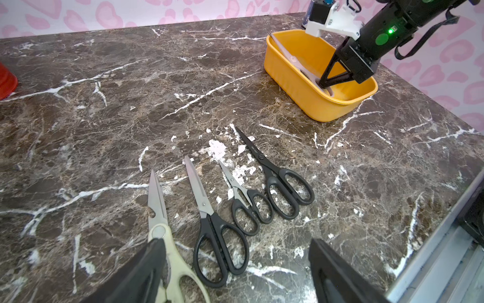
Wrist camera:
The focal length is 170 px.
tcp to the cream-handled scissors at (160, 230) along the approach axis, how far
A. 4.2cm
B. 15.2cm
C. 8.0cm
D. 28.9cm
C
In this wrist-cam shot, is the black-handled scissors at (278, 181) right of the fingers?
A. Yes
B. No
A
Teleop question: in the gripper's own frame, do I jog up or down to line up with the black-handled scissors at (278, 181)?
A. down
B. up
A
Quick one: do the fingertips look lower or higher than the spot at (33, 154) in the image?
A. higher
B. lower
B
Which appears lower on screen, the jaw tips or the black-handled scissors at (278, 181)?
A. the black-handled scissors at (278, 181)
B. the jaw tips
B
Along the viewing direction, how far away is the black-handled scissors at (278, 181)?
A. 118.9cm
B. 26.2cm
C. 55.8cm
B
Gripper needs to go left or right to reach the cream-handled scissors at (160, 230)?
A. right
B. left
B
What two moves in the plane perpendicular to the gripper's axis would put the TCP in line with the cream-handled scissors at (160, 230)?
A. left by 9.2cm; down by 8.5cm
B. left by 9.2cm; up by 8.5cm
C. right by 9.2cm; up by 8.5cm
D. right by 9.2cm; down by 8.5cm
A
